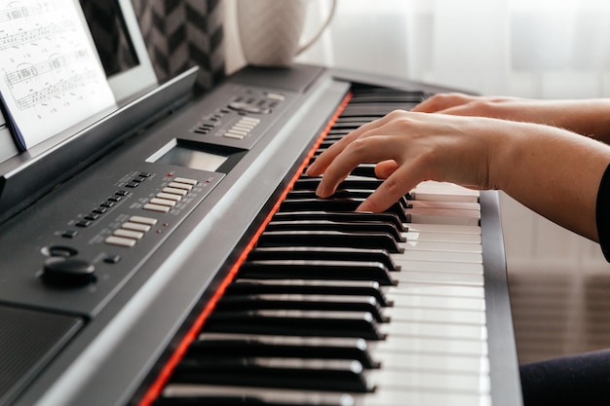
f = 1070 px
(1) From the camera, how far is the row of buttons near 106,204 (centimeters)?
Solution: 56.9
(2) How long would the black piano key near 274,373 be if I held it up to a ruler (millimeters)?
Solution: 84
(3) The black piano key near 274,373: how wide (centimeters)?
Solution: 1.2
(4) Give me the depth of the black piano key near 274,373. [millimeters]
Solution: 459
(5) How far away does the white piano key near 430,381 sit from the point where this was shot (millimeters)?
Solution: 465
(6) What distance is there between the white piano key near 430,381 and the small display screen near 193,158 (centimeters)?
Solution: 25.7
